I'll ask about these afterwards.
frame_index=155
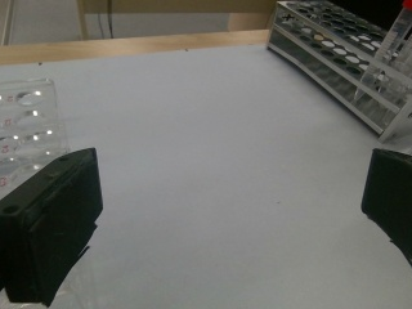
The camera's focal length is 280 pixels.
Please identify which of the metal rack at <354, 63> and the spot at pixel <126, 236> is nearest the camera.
The spot at pixel <126, 236>
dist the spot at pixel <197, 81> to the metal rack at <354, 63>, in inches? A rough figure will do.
8 in
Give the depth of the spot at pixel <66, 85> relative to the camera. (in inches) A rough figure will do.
13 in
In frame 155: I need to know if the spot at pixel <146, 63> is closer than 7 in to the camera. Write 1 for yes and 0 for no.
0
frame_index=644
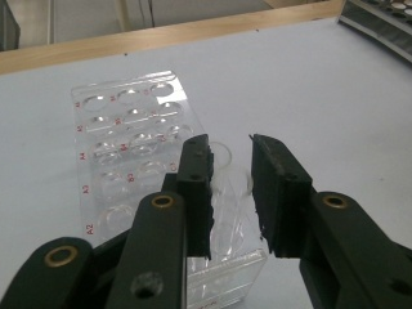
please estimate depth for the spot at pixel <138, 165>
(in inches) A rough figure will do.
6 in
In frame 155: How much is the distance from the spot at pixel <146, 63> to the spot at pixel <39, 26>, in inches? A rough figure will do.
80 in
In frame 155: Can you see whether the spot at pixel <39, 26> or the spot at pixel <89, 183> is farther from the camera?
The spot at pixel <39, 26>
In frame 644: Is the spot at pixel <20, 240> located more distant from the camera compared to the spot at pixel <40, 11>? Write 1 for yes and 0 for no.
0
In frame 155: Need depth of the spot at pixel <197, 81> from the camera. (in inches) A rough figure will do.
14 in
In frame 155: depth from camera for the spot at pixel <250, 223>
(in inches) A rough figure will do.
9 in
